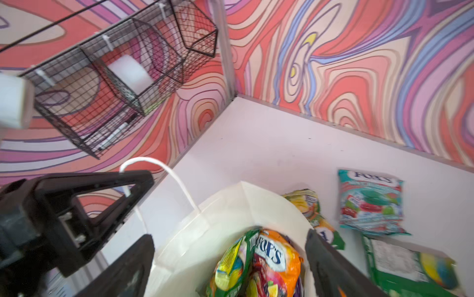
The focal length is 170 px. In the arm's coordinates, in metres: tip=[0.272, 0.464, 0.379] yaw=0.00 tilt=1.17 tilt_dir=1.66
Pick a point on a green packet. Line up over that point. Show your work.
Green packet: pixel (413, 271)
Where the gripper would land: (252, 275)
Gap right in the image ~ 0.290 m
Gap up in the image ~ 0.008 m
Image right, in the arm's axes = (cos(yaw), sin(yaw)) = (cos(0.00), sin(0.00)) = (1.000, 0.000)
Image up, in the arm's axes = (-sin(yaw), cos(yaw)) = (0.000, 1.000)
Move = gap right * image right + gap up * image up = 0.290 * (1.000, 0.000) + 0.008 * (0.000, 1.000) = (0.290, 0.008) m
New position = tip + move = (0.272, 0.464) + (0.290, 0.008) = (0.562, 0.472) m
Length of the move = sqrt(0.290**2 + 0.008**2) = 0.290 m
Lined up already (within 0.02 m)? 0.290 >= 0.02, so no
